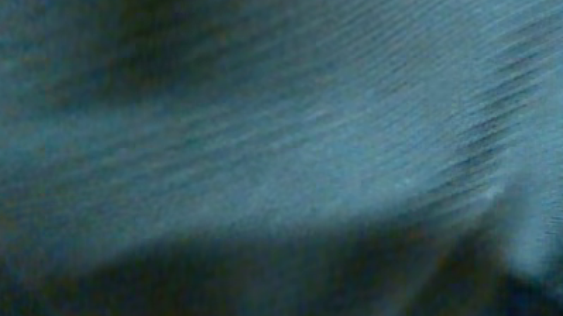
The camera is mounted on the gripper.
the black cloth located at [270, 105] lateral offset (inches): 0.3 left
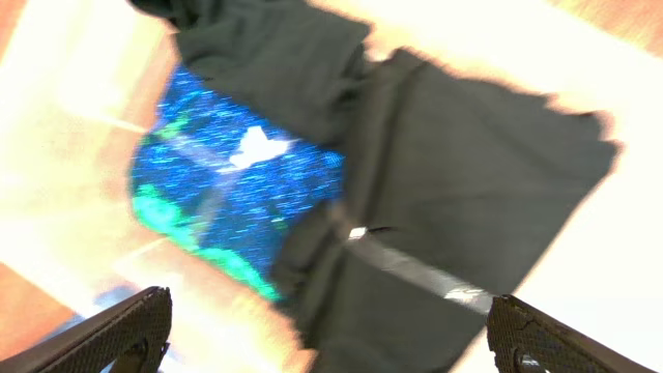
the black cloth located at [474, 167] lateral offset (inches): 3.8 right
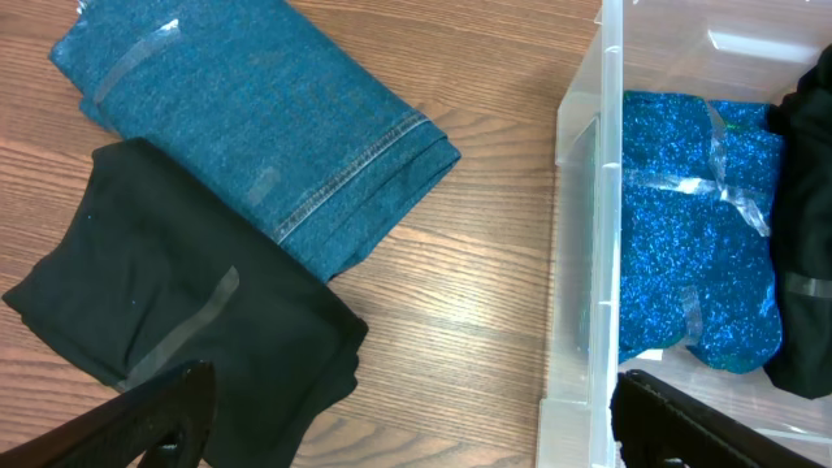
the blue cloth located at [215, 77] lateral offset (inches): 6.3 left
